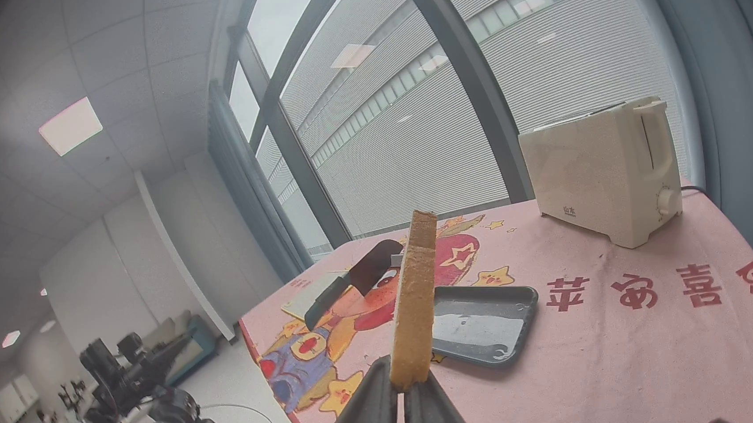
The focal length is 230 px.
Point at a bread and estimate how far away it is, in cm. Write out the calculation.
Location: (416, 292)
Edges: (397, 300), (433, 302)
Apparent size = sqrt((433 - 397)**2 + (302 - 300)**2) = 36 px
Real size ~ 1.3 cm
Distance from the camera = focal length * real size / apparent size = 230 * 1.3 / 36 = 8.3 cm
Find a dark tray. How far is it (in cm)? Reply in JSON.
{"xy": [480, 325], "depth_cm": 23.9}
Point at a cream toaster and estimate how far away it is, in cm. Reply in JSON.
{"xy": [602, 169], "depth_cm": 20.9}
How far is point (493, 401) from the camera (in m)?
0.156
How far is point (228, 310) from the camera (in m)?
2.924
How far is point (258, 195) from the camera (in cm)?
207.7
